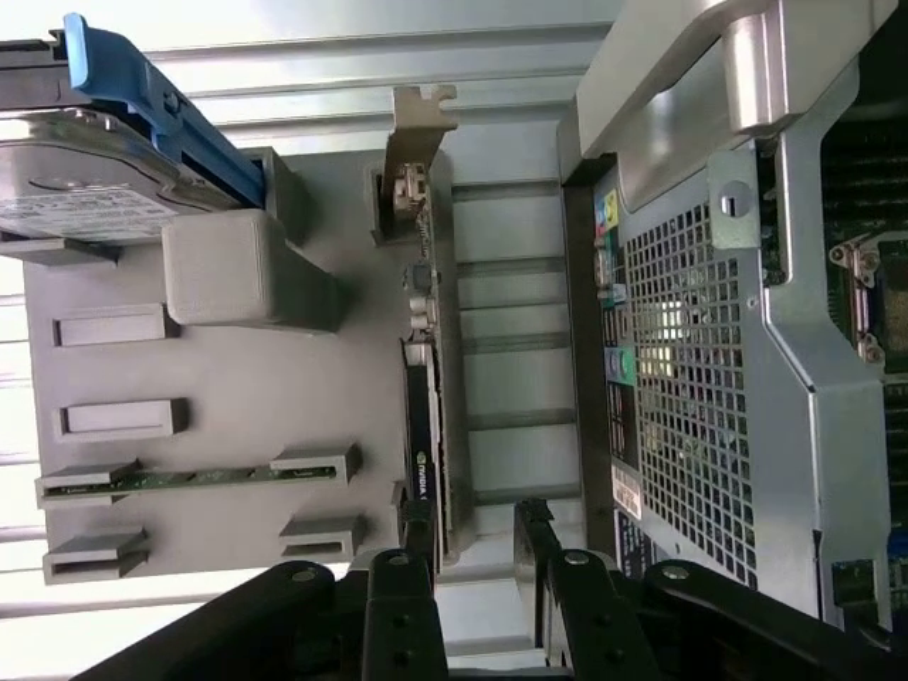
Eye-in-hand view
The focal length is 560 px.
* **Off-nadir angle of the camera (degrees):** 3
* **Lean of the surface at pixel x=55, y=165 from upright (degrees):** 1
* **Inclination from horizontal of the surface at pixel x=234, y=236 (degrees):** 4
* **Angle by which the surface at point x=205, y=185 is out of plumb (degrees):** 2
